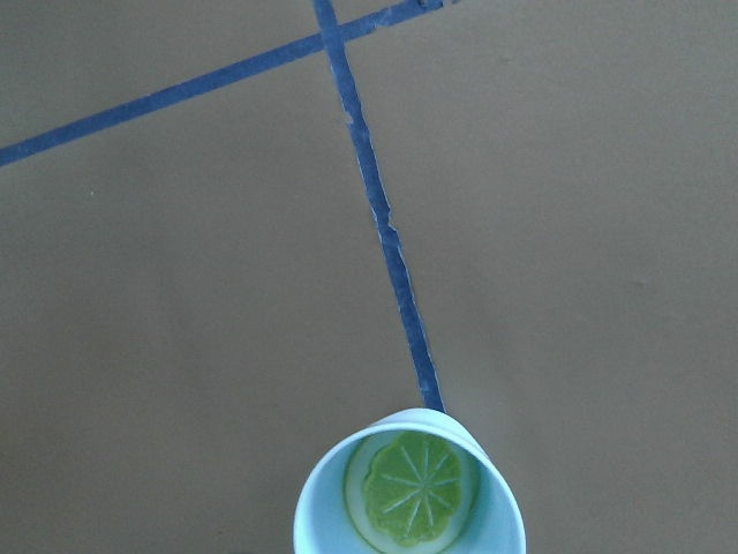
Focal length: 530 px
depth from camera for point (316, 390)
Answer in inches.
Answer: Approx. 10.6 in.
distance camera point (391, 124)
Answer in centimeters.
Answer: Approx. 27.1 cm.
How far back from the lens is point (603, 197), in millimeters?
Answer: Approx. 254 mm.
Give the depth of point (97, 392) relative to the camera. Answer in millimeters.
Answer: Approx. 288 mm.
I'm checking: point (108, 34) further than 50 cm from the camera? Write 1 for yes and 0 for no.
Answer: 0
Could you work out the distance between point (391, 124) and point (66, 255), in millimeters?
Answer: Approx. 192 mm.
